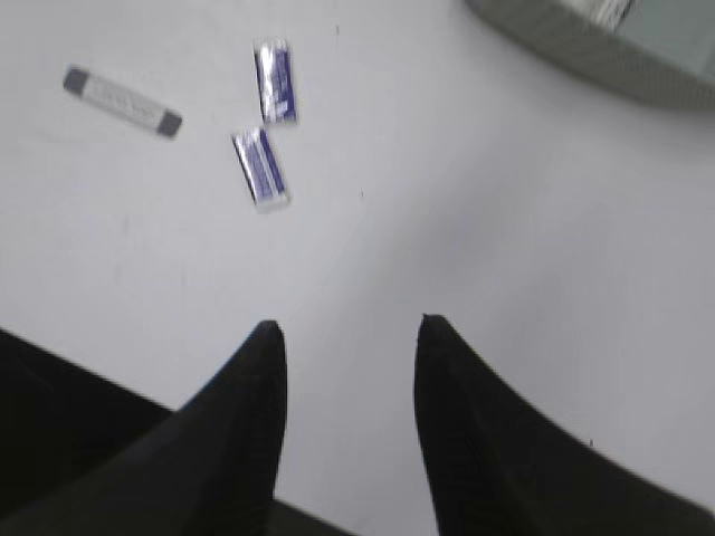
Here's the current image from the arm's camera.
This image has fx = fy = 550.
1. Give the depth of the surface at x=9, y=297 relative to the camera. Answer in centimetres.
About 33.1cm.
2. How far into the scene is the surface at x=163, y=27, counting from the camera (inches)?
12.5in or so.
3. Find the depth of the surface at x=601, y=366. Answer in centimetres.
I'd say 37.9cm.
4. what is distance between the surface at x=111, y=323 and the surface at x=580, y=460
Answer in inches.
Roughly 12.8in.
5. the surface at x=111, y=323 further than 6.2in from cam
yes
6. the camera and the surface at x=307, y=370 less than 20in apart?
yes
